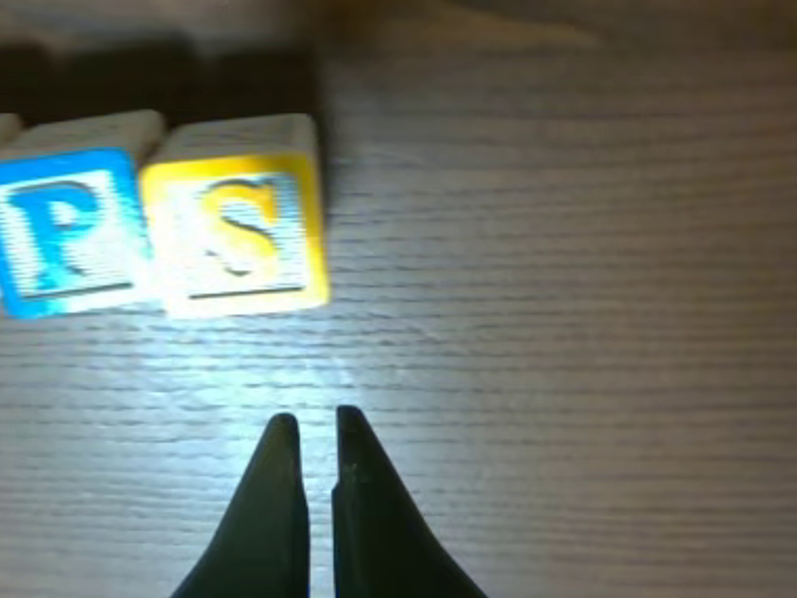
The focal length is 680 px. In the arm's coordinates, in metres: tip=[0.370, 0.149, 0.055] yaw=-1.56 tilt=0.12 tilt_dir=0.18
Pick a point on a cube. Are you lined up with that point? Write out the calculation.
Cube: pixel (229, 177)
Where the gripper would land: (306, 286)
Offset right in the image ≈ -0.013 m
Offset up in the image ≈ 0.033 m
Image right, in the arm's axes = (cos(yaw), sin(yaw)) = (cos(-1.56), sin(-1.56)) = (0.011, -1.000)
Image up, in the arm's axes = (-sin(yaw), cos(yaw)) = (1.000, 0.011)
Move = offset right × image right + offset up × image up = -0.013 × (0.011, -1.000) + 0.033 × (1.000, 0.011) = (0.033, 0.013) m
Goal = tip + move = (0.370, 0.149) + (0.033, 0.013) = (0.403, 0.162) m
Length of the move = √(0.033² + 0.013²) = 0.035 m
Lined up (within 0.02 m)? 0.035 ≥ 0.02, so no
